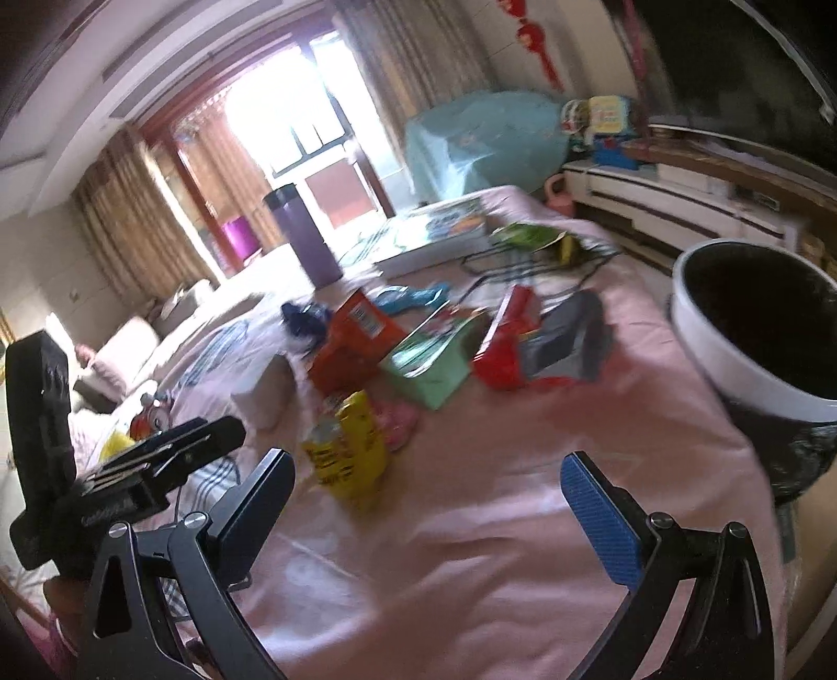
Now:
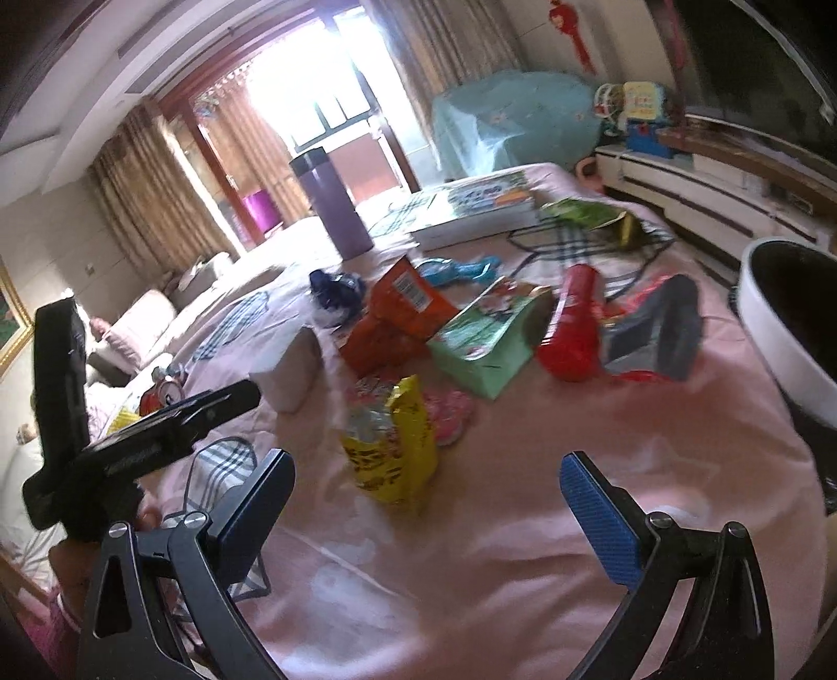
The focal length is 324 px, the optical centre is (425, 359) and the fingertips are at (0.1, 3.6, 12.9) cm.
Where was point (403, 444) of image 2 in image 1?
[352, 447]
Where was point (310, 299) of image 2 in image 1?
[283, 328]
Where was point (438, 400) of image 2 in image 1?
[389, 413]
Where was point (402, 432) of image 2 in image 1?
[350, 436]
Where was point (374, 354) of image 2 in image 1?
[337, 376]
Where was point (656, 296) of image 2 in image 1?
[573, 310]
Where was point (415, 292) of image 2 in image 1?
[368, 321]
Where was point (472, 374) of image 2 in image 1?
[415, 389]
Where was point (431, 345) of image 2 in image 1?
[381, 366]
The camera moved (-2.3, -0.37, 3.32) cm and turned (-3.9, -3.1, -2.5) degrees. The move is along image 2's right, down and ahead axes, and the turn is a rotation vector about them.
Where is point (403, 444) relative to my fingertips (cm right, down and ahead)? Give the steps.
In image 1: (352, 447)
Lens distortion: too large to triangulate
Depth by eye ≈ 14.0 cm
Right of the camera = (x - centre x) * depth / focal length = (403 - 425) * 14.0 / 324 = -1.0 cm
Down from the camera = (y - centre y) * depth / focal length = (444 - 359) * 14.0 / 324 = 3.7 cm
Offset = (right, down, depth) - fingertips = (-1.0, 3.7, 14.0) - (0.1, 3.6, 12.9) = (-1.1, 0.1, 1.1) cm
Between the fingers? maybe
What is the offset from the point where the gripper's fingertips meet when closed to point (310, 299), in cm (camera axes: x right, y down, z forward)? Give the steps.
In image 1: (283, 328)
Lens distortion: small
Corrected for the turn = (283, 328) rotated by (3.9, 3.1, 2.5) degrees = (304, 301)
Shift in x = 304 - 310 = -6 px, too small to triangulate
Depth by eye ≈ 27.6 cm
Right of the camera ≈ -10.3 cm
Down from the camera ≈ -5.4 cm
Offset = (right, down, depth) - fingertips = (-10.3, -5.4, 27.6) - (0.1, 3.6, 12.9) = (-10.4, -9.0, 14.7) cm
Between the fingers? no
